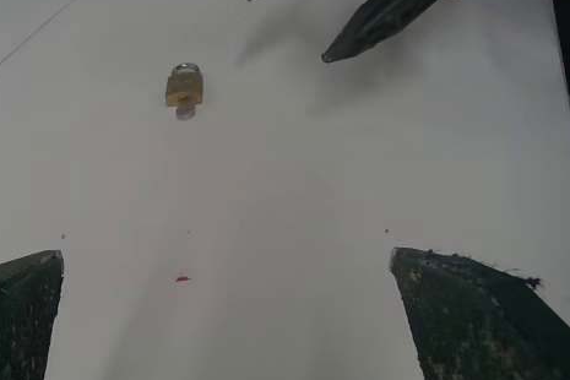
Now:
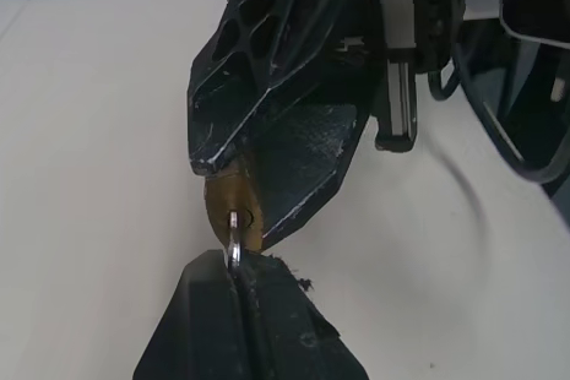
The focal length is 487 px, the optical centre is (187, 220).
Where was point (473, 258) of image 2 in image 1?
[460, 178]
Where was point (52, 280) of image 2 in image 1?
[108, 126]
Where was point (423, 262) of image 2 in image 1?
[411, 172]
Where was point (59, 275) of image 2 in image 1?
[115, 124]
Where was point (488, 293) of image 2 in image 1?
[457, 205]
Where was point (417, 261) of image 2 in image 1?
[406, 170]
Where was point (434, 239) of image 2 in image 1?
[432, 158]
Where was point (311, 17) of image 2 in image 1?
moved
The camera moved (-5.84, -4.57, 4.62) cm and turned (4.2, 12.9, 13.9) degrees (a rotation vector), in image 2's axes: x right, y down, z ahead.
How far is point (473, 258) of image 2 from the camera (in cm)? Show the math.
Same point in image 1: (460, 178)
Lens distortion: small
Corrected for the turn = (460, 178) rotated by (-4.2, -12.9, -13.9) degrees = (318, 170)
Shift in x = 318 − 473 = -155 px
Pixels from centre = 318 − 187 = 131 px
Depth = (focal length × move right − pixels from centre × move ahead) ÷ shift = (487 × (-5.84) − 131 × 4.62) ÷ (-155) = (-2844.08 − 605.22) ÷ (-155) = -3449.3 ÷ (-155) = 22.3 cm
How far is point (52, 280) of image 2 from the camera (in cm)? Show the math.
Same point in image 1: (108, 126)
Lens distortion: small
Corrected for the turn = (108, 126) rotated by (-4.2, -12.9, -13.9) degrees = (-26, 194)
Shift in y = 194 − 280 = -86 px
Pixels from centre = 194 − 220 = -26 px
Depth = (focal length × move down − pixels from centre × move ahead) ÷ shift = (487 × (-4.57) − (-26) × 4.62) ÷ (-86) = (-2225.59 − (-120.12)) ÷ (-86) = -2105.47 ÷ (-86) = 24.5 cm
